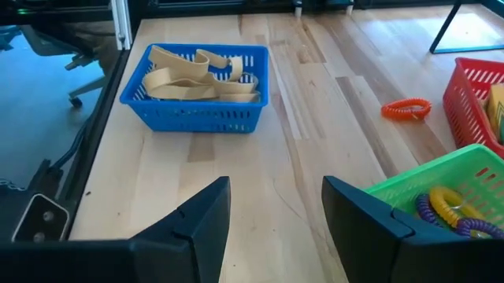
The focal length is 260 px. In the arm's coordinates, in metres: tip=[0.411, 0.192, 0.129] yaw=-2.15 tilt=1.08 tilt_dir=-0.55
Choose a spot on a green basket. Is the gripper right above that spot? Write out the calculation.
Green basket: at (468, 170)
Going straight down, the gripper lands at: (278, 271)
Gap right in the image ≈ 0.182 m
Gap up in the image ≈ 0.078 m
Image right, in the arm's axes = (cos(yaw), sin(yaw)) = (cos(-2.15), sin(-2.15)) = (-0.547, -0.837)
Image up, in the arm's axes = (-sin(yaw), cos(yaw)) = (0.837, -0.547)
Move = gap right × image right + gap up × image up = 0.182 × (-0.547, -0.837) + 0.078 × (0.837, -0.547) = (-0.034, -0.195) m
Target = tip + move = (0.411, 0.192) + (-0.034, -0.195) = (0.377, -0.003) m
Length of the move = √((-0.034)² + (-0.195)²) = 0.198 m
Lined up (within 0.02 m)? 0.198 ≥ 0.02, so no
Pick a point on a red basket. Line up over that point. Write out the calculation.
Red basket: at (476, 73)
Going straight down, the gripper lands at: (278, 271)
Gap right in the image ≈ 0.266 m
Gap up in the image ≈ 0.223 m
Image right, in the arm's axes = (cos(yaw), sin(yaw)) = (cos(-2.15), sin(-2.15)) = (-0.547, -0.837)
Image up, in the arm's axes = (-sin(yaw), cos(yaw)) = (0.837, -0.547)
Move = gap right × image right + gap up × image up = 0.266 × (-0.547, -0.837) + 0.223 × (0.837, -0.547) = (0.041, -0.345) m
Target = tip + move = (0.411, 0.192) + (0.041, -0.345) = (0.452, -0.153) m
Length of the move = √(0.041² + (-0.345)²) = 0.347 m
Lined up to begin with (within 0.02 m)? 0.347 ≥ 0.02, so no
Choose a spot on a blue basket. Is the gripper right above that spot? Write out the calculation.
Blue basket: at (168, 115)
Going straight down, the gripper lands at: (278, 271)
Gap right in the image ≈ -0.111 m
Gap up in the image ≈ 0.146 m
Image right, in the arm's axes = (cos(yaw), sin(yaw)) = (cos(-2.15), sin(-2.15)) = (-0.547, -0.837)
Image up, in the arm's axes = (-sin(yaw), cos(yaw)) = (0.837, -0.547)
Move = gap right × image right + gap up × image up = -0.111 × (-0.547, -0.837) + 0.146 × (0.837, -0.547) = (0.183, 0.013) m
Target = tip + move = (0.411, 0.192) + (0.183, 0.013) = (0.594, 0.205) m
Length of the move = √(0.183² + 0.013²) = 0.183 m
Lined up (within 0.02 m)? 0.183 ≥ 0.02, so no
